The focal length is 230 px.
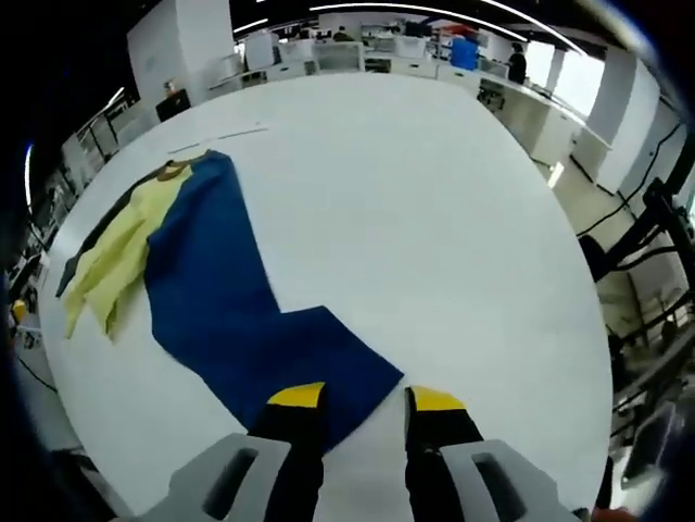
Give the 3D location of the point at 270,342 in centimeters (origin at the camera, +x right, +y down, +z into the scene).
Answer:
(-5.5, 3.8, 12.9)

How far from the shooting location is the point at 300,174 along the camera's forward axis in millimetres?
214

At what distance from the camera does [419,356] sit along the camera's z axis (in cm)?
13.1

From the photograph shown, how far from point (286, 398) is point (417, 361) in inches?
3.12

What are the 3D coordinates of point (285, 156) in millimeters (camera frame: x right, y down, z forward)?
(-90, -147, 234)

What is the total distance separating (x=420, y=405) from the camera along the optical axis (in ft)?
0.28

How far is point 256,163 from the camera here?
232 mm

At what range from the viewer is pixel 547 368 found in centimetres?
11.9

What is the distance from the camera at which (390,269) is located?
159mm

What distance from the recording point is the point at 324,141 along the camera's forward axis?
24.5 centimetres

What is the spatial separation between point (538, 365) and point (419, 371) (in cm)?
9.3

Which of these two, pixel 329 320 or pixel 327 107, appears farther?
pixel 327 107

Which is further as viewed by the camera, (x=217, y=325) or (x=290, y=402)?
(x=217, y=325)

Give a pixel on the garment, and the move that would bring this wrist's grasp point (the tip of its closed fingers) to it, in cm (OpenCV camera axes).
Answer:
(234, 314), offset (-9.8, -3.2, 1.3)

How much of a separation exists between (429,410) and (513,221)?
0.19 metres

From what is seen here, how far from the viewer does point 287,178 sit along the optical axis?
8.34 inches

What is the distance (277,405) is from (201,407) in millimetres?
89

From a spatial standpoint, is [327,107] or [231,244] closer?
[231,244]
